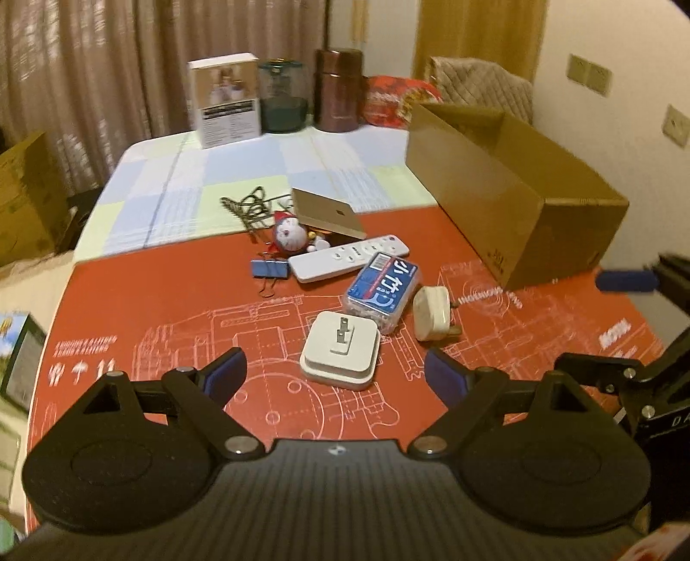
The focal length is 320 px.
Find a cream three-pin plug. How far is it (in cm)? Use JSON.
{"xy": [431, 313], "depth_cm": 28.0}
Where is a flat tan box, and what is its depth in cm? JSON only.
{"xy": [330, 214], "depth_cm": 39.6}
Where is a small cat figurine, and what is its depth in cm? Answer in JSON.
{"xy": [288, 237], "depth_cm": 36.4}
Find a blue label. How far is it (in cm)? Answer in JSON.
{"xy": [384, 289], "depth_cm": 31.1}
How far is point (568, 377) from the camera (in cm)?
7.8
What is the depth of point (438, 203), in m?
0.487
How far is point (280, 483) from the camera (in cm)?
5.0
